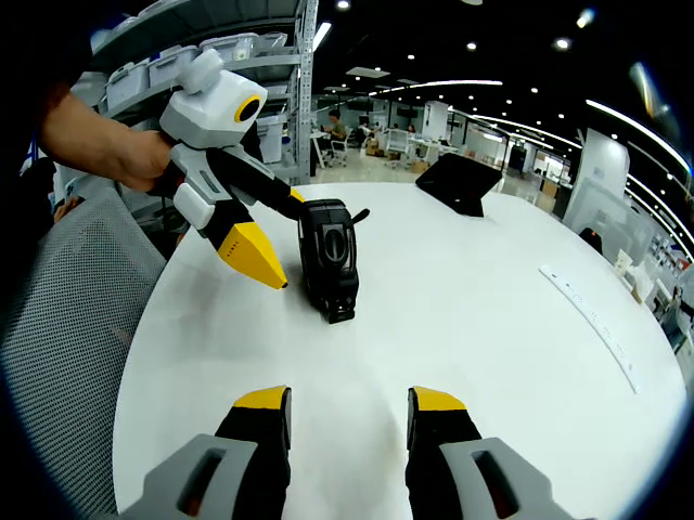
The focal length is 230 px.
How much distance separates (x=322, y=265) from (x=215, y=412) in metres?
0.149

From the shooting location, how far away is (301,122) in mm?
808

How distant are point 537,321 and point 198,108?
39.0 cm

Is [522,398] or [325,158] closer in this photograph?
[522,398]

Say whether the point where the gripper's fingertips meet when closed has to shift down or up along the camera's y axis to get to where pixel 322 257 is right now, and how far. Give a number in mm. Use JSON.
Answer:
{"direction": "up", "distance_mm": 77}

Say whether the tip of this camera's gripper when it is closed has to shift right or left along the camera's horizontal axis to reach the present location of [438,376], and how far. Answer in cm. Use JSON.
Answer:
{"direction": "right", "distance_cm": 6.7}

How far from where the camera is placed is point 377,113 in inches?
194.38

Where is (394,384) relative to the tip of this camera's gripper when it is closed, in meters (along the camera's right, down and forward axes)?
(0.029, 0.021, 0.034)

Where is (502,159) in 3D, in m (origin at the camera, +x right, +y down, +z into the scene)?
(3.623, -2.758, 4.083)

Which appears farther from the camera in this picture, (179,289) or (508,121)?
(508,121)

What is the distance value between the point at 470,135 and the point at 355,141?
113.88 inches

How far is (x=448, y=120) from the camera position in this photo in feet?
14.874

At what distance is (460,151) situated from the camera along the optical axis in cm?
434.2

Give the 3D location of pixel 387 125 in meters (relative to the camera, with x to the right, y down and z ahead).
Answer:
(0.955, -3.885, 4.967)

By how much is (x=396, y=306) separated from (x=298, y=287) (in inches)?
4.09

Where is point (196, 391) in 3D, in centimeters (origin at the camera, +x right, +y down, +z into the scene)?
(-12.2, 9.3, 13.5)

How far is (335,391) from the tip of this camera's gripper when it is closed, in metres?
0.039

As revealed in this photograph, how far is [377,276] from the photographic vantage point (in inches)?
10.33

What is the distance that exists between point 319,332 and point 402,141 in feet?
17.222

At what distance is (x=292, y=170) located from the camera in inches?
38.61

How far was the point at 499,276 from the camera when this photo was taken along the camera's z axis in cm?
27.7

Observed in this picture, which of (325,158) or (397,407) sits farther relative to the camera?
(325,158)

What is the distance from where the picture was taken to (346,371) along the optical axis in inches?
6.59

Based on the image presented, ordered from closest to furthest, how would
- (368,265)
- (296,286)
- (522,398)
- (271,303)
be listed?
1. (522,398)
2. (271,303)
3. (296,286)
4. (368,265)

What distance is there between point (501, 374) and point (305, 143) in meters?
1.042

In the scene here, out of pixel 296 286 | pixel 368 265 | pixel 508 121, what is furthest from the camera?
pixel 508 121

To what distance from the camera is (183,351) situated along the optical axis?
16.1 centimetres
